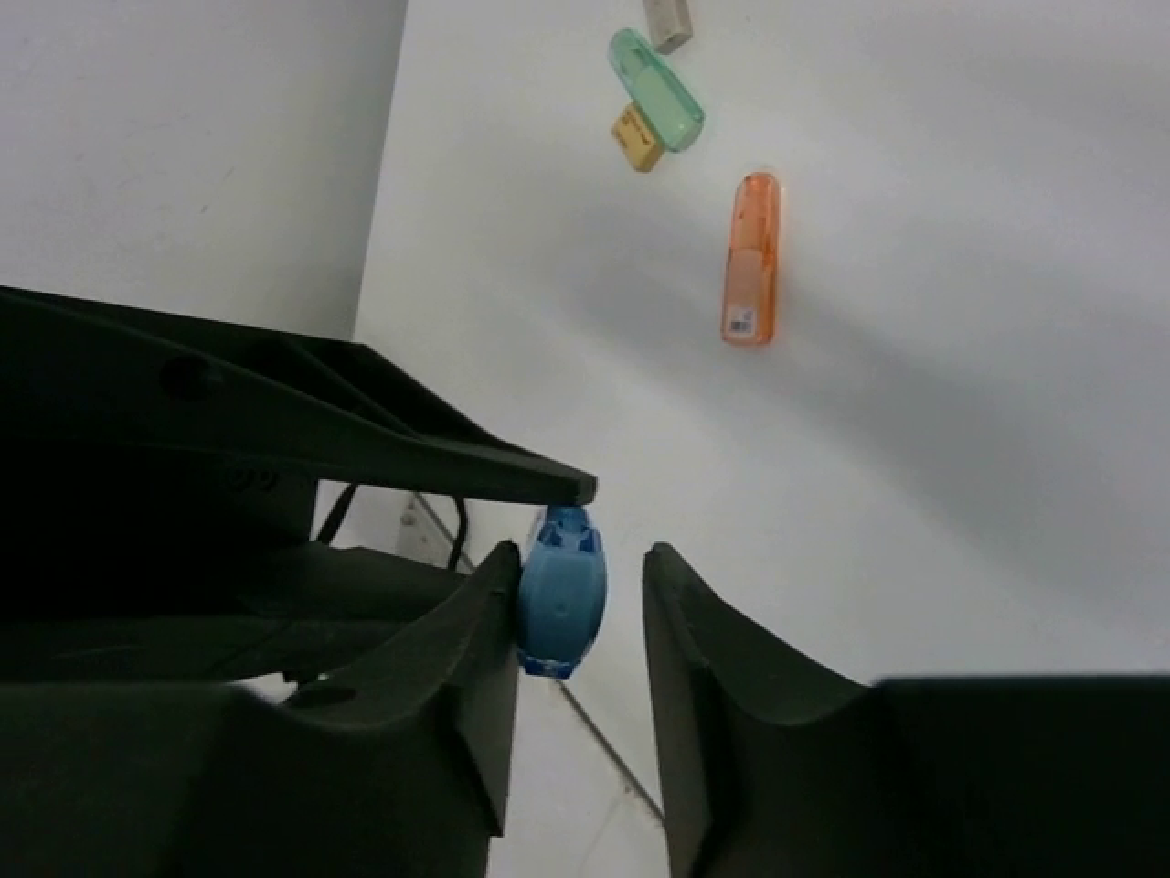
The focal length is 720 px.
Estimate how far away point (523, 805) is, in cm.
59.5
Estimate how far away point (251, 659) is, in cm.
13.5
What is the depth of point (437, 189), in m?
0.582
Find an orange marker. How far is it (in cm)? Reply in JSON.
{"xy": [754, 247], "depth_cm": 35.6}
